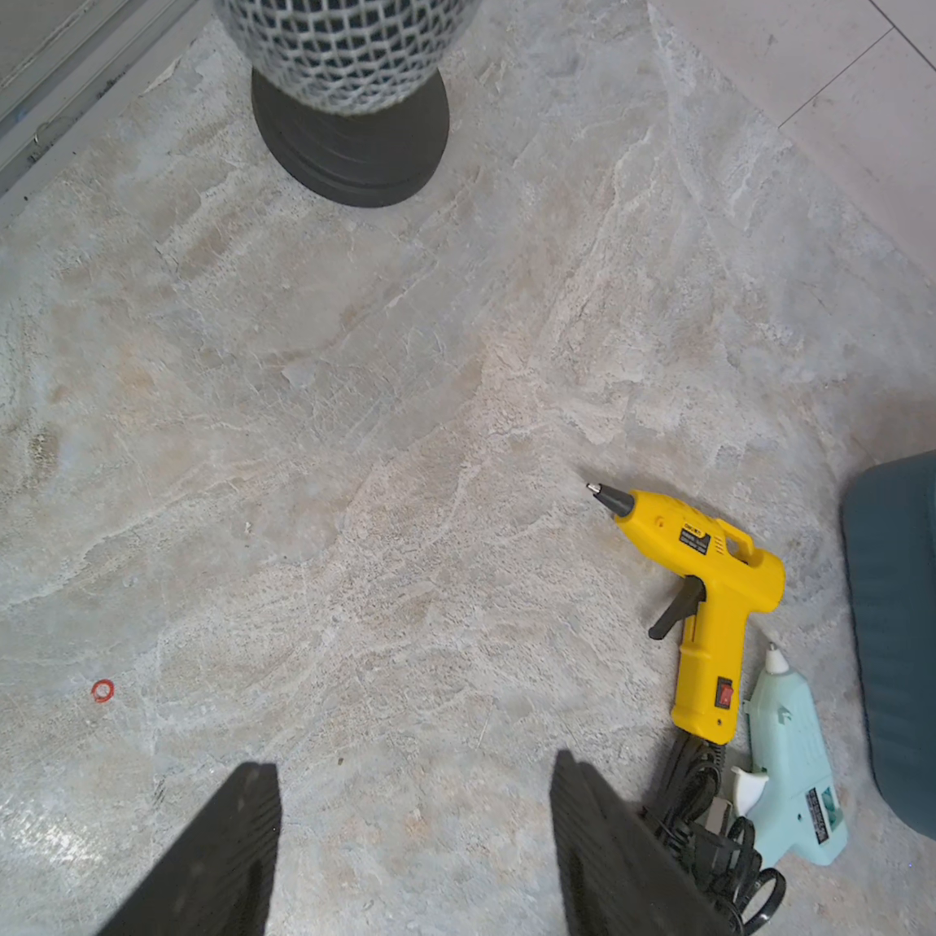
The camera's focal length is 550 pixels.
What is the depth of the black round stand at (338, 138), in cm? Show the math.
Actual span: about 10.2 cm
Opposite edges: (264, 138), (447, 140)
Span in pixels = sqrt((447 - 264)^2 + (140 - 138)^2) = 183 px
Depth = focal length * actual span / span in pixels = 550 * 10.2 / 183 = 30.7 cm
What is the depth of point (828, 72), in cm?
39.0
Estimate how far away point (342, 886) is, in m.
0.25
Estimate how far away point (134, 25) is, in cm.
29.7
